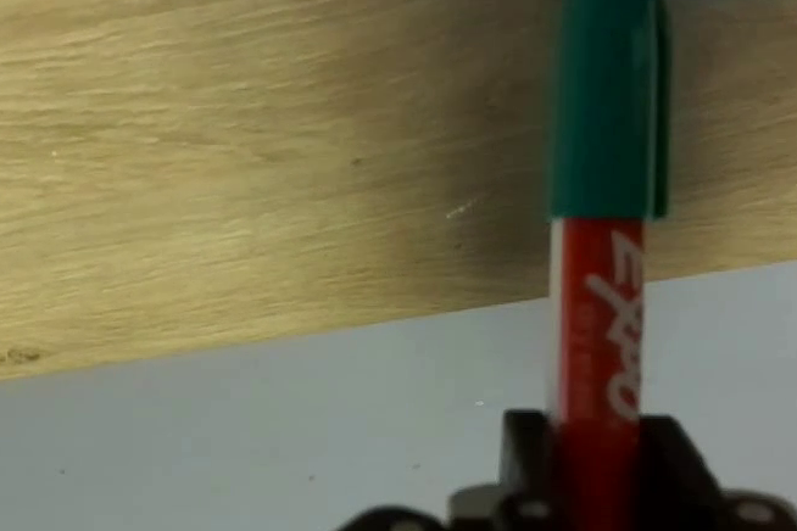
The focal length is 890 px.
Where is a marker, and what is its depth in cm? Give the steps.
Location: (614, 51)
Edge pixels: (551, 262), (644, 265)
Apparent span = √((644 - 551)² + (265 - 262)²) = 93 px
True span ≈ 1.6 cm
Distance from the camera = focal length · true span / apparent span = 890 · 1.6 / 93 = 15.3 cm
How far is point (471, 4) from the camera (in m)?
0.252
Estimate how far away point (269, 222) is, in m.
0.311
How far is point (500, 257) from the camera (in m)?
0.331
